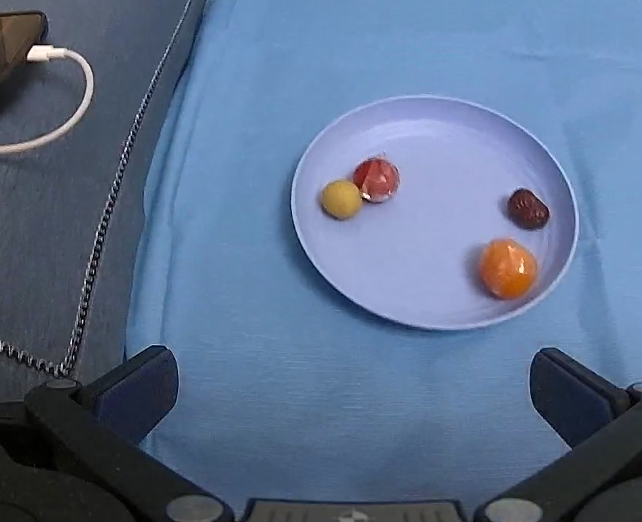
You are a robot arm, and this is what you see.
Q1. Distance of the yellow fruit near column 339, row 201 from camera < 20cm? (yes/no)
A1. no

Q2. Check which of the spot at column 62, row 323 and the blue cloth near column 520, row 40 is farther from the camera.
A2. blue cloth near column 520, row 40

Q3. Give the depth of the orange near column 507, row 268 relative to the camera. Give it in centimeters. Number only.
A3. 32.6

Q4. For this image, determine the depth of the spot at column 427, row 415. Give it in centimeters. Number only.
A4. 30.9

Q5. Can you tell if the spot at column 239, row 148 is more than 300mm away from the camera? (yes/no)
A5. yes

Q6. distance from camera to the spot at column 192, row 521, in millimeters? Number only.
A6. 61

